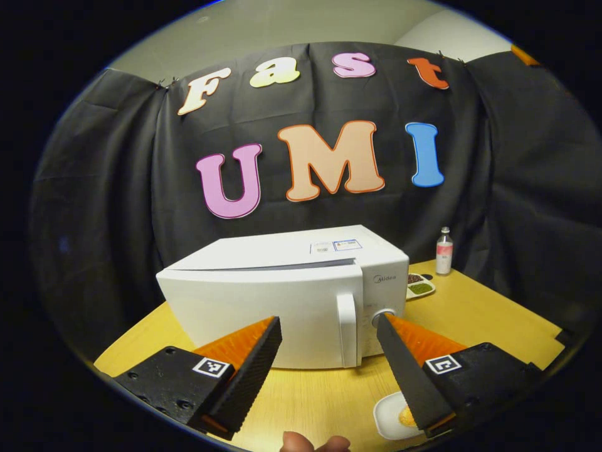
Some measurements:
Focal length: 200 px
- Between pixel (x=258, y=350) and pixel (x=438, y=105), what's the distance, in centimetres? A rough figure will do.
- 99cm
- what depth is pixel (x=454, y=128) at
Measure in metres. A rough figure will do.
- 0.55m
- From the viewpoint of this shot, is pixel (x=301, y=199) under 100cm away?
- yep
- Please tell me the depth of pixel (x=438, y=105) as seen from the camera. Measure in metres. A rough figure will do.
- 0.54m
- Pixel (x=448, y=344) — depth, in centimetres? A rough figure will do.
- 7cm
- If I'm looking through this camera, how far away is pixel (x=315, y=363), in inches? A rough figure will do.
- 10in
